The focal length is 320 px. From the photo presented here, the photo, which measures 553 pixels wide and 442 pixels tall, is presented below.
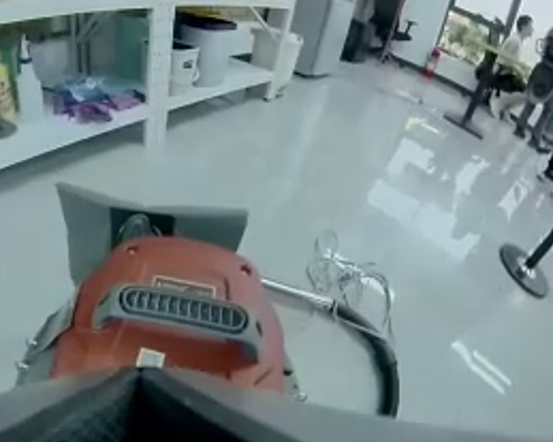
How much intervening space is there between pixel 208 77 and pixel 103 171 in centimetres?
65.9

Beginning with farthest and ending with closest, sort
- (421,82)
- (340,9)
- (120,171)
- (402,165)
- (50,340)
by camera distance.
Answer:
(421,82), (340,9), (402,165), (120,171), (50,340)

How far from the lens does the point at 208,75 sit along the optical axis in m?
1.36

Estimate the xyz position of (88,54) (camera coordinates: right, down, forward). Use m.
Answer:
(-0.836, -0.831, 1.266)

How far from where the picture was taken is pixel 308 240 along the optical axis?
3.607 feet

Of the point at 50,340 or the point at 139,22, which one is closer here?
the point at 50,340

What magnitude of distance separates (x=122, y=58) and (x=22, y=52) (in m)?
0.61

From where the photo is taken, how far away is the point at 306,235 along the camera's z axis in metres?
1.11

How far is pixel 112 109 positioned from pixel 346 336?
3.397 ft

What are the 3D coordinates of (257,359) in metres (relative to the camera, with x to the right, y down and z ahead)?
(-0.011, 0.115, 0.264)

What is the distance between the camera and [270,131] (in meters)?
1.66

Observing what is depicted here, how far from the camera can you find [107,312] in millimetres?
220

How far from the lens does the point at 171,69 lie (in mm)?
1144

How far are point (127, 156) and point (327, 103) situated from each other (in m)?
1.55

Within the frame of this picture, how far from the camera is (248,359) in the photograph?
263mm

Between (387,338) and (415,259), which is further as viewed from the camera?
(415,259)

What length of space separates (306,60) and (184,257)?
8.494 ft

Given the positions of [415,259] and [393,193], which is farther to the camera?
[393,193]

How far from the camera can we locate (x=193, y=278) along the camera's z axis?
0.30 meters

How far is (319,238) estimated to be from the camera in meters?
1.13

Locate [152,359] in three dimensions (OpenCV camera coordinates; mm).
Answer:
(-94, 116, 239)

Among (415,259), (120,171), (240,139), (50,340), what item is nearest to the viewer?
(50,340)

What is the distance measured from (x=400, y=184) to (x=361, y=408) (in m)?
1.14
